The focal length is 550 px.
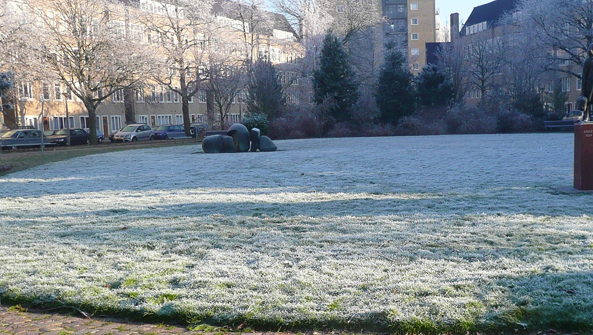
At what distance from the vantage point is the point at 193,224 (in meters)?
8.14

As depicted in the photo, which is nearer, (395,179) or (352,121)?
(395,179)

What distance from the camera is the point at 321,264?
5.74 meters

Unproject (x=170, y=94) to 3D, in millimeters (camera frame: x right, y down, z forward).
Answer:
(-14993, -8723, 67268)

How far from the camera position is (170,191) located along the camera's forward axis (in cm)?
1209

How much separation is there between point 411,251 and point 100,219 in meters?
5.19

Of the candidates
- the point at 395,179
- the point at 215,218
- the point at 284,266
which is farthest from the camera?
the point at 395,179

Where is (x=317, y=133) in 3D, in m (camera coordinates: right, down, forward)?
(1.53, -2.39, 38.29)

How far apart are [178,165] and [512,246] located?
1442 centimetres

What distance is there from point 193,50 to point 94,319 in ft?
150

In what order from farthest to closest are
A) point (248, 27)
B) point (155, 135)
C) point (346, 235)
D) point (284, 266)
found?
point (248, 27), point (155, 135), point (346, 235), point (284, 266)

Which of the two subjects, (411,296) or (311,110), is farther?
(311,110)

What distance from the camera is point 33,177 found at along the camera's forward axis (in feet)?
54.3

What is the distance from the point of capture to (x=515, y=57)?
52.9 meters

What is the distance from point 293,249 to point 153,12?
45741 millimetres

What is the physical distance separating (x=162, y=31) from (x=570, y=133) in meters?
33.2

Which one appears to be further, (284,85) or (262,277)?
(284,85)

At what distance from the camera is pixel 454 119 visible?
3979 cm

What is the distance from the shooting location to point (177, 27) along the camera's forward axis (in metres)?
47.1

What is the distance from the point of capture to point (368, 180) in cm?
1294

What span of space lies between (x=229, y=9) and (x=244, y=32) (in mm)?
2978

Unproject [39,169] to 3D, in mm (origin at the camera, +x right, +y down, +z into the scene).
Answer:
(-8640, 60, 19543)

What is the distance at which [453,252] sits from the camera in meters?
5.97
